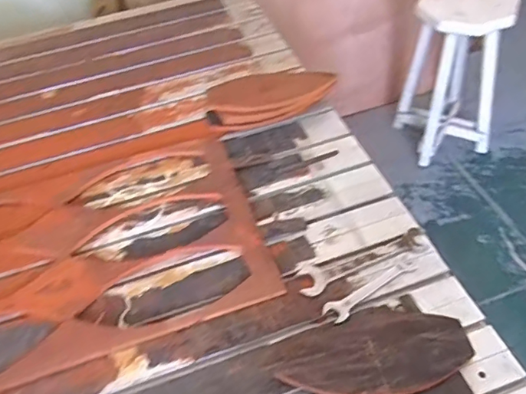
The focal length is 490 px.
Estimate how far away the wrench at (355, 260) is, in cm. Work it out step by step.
Edges: (300, 290), (429, 247)
Physical size parallel to the image plane ~ 24.3 cm
Size in the image = sqrt((429 - 300)**2 + (290 - 247)**2) = 136 px
Distance = focal length * physical size / size in the image = 490 * 24.3 / 136 = 87.6 cm
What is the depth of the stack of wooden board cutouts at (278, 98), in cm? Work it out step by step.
Edges: (207, 111), (335, 82)
Physical size parallel to the image plane ~ 30.2 cm
Size in the image = sqrt((335 - 207)**2 + (111 - 82)**2) = 131 px
Distance = focal length * physical size / size in the image = 490 * 30.2 / 131 = 113.0 cm
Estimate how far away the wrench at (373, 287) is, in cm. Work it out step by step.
Edges: (322, 315), (412, 261)
Physical size parallel to the image plane ~ 18.0 cm
Size in the image = sqrt((412 - 322)**2 + (315 - 261)**2) = 105 px
Distance = focal length * physical size / size in the image = 490 * 18.0 / 105 = 84.0 cm
